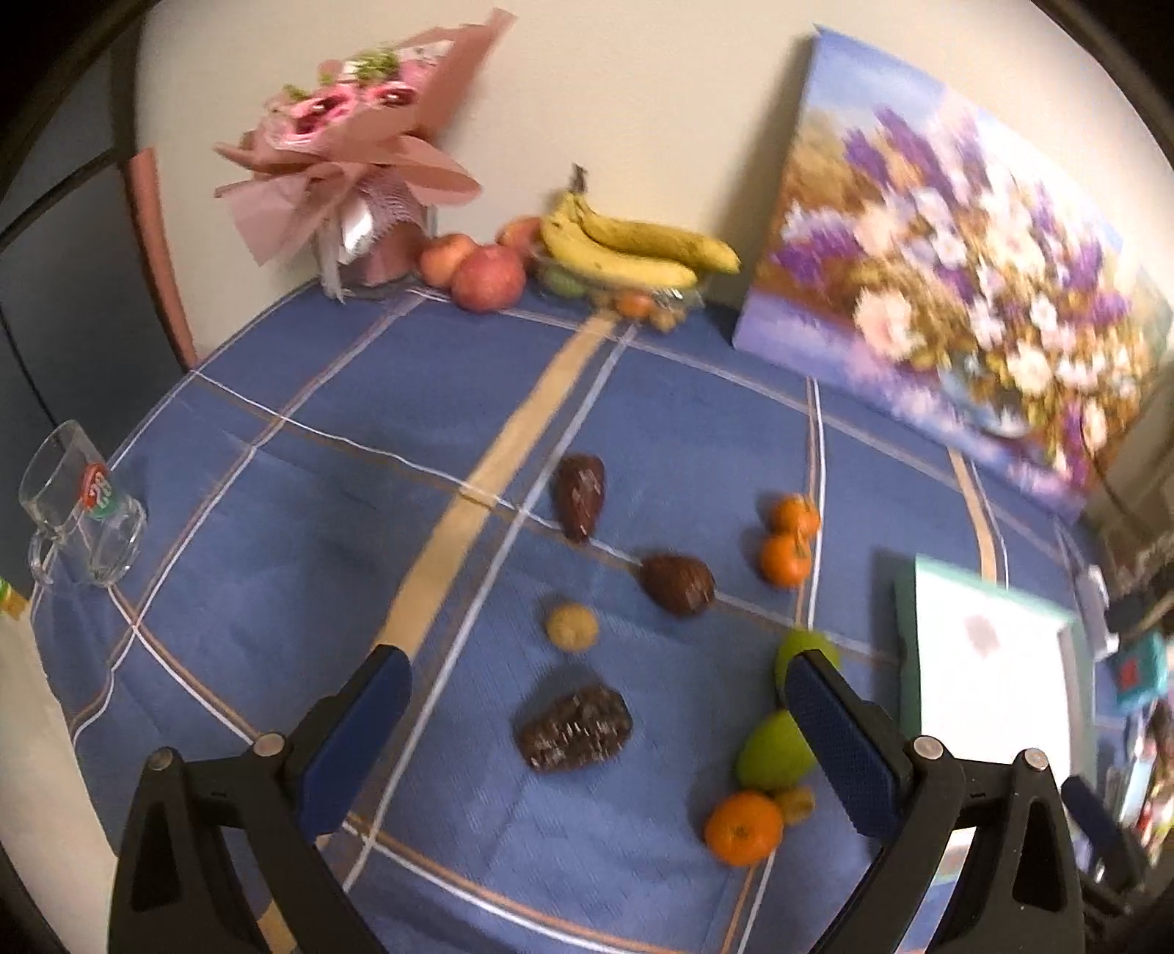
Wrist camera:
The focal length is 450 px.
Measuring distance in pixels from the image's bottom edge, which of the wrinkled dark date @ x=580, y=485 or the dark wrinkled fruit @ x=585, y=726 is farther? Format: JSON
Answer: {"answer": "the wrinkled dark date"}
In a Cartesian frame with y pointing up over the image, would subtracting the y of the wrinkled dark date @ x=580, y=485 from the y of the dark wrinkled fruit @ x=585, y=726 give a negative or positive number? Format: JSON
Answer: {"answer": "negative"}
